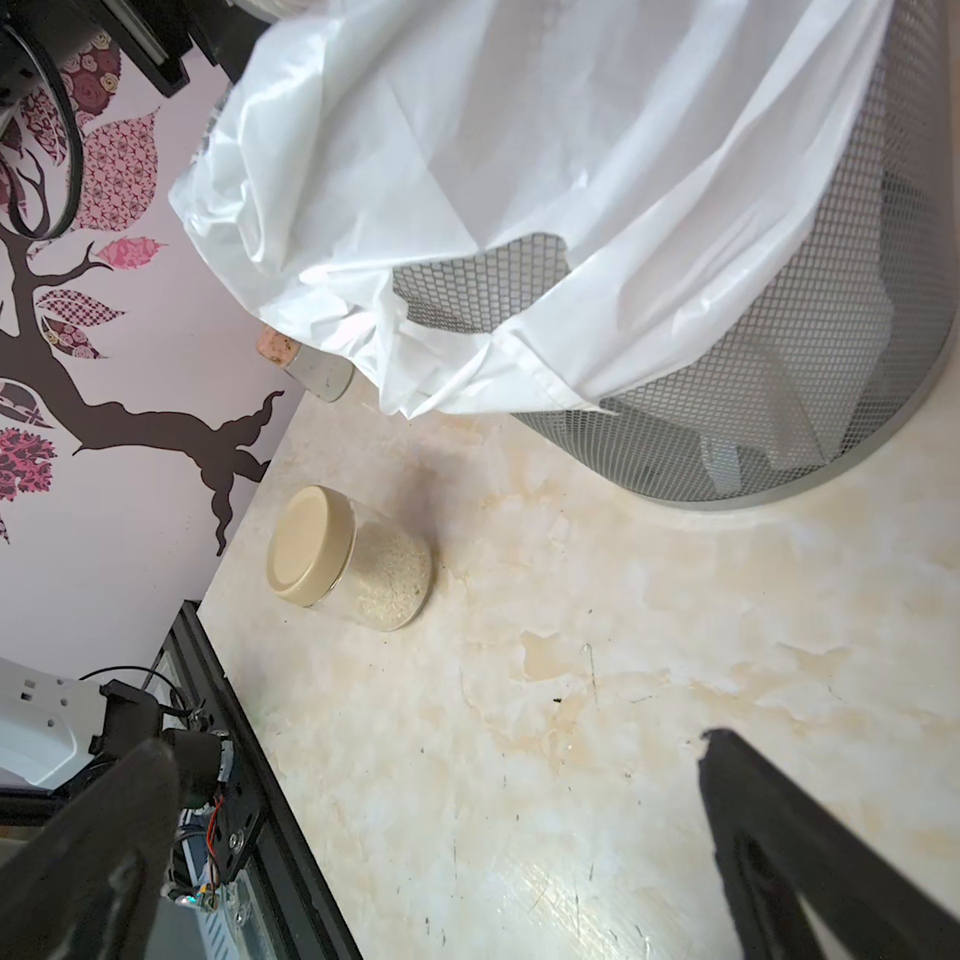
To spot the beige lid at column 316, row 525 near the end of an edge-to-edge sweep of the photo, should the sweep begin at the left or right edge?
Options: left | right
right
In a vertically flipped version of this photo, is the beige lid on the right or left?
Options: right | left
left
